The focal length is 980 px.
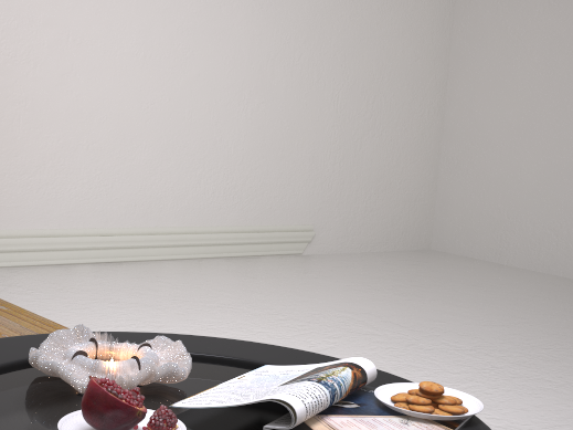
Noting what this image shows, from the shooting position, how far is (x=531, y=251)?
6.49 meters

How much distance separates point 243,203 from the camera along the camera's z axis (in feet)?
19.1

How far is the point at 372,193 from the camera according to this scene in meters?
6.58

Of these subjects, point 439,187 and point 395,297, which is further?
point 439,187

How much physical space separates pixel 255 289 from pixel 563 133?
2.56 meters

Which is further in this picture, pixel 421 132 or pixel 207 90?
pixel 421 132

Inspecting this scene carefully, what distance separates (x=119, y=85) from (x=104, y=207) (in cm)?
64

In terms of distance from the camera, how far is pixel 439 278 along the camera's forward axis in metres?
5.81

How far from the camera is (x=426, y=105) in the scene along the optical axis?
685 cm

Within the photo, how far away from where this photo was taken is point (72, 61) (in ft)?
16.1

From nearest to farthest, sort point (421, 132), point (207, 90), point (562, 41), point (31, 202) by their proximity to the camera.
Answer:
point (31, 202) → point (207, 90) → point (562, 41) → point (421, 132)

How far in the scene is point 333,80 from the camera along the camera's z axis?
243 inches

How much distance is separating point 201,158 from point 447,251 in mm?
2251

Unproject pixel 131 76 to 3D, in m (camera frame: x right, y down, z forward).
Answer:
(-0.82, -0.73, 5.15)

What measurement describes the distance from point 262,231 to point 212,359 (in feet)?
13.8

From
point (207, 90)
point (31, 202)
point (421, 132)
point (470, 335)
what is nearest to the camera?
point (470, 335)

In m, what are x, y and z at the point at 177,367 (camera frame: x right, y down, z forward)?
(-0.17, 0.23, 1.50)

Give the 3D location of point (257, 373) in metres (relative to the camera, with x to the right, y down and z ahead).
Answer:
(-0.05, 0.26, 1.63)

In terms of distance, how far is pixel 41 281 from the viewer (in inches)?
181

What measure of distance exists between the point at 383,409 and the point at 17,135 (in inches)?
143

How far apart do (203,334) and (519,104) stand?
11.5 ft

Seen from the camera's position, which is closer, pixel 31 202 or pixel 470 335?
pixel 470 335

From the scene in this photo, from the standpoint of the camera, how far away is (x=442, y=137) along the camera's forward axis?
7014 mm
